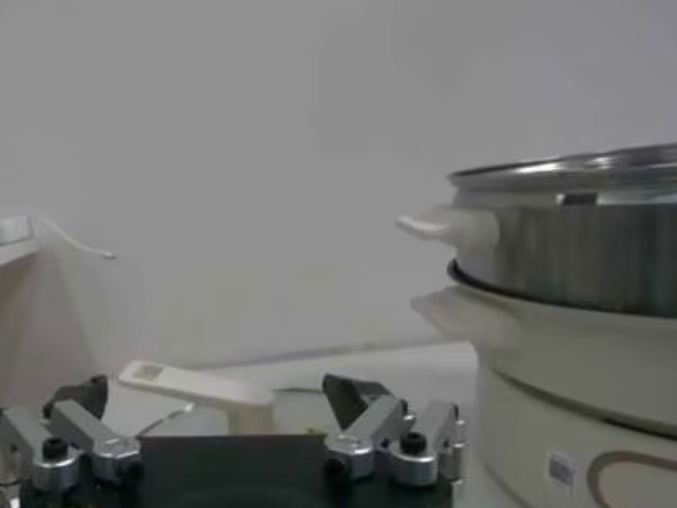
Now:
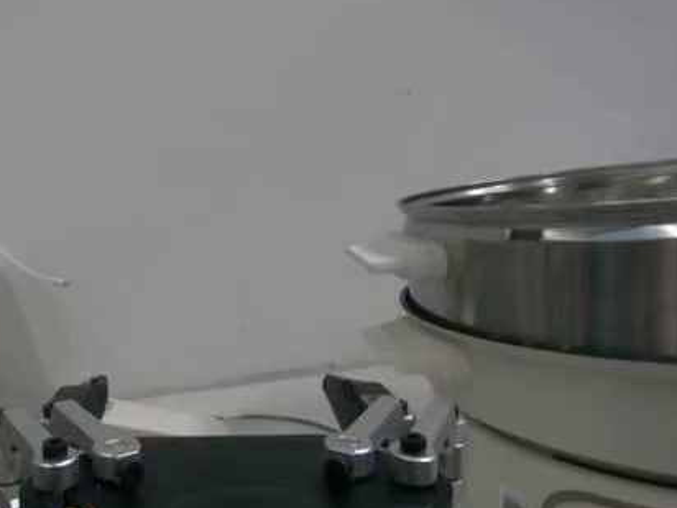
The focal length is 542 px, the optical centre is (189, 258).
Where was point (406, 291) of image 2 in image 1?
[454, 263]
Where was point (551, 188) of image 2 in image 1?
[604, 166]
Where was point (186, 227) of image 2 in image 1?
[229, 205]
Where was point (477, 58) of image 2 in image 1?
[527, 37]
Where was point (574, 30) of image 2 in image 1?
[632, 7]
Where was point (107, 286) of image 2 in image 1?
[151, 262]
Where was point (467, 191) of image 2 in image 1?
[519, 169]
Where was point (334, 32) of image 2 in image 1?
[381, 11]
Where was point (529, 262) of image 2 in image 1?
[582, 226]
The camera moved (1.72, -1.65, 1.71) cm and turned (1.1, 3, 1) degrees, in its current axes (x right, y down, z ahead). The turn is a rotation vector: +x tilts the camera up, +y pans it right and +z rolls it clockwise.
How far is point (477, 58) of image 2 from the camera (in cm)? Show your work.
In image 1: (527, 37)
Lens distortion: small
With the camera's turn undone = (527, 37) rotated by (-1.1, -3, -1) degrees = (483, 50)
Disparity in y = 50 − 58 = -8 px, too small to triangulate
Estimated depth ≈ 61.4 cm
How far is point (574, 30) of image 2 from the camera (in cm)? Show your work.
In image 1: (632, 7)
Lens distortion: small
With the camera's turn undone = (632, 7) rotated by (-1.1, -3, -1) degrees = (579, 22)
Disparity in y = 22 − 30 = -8 px, too small to triangulate
Estimated depth ≈ 60.3 cm
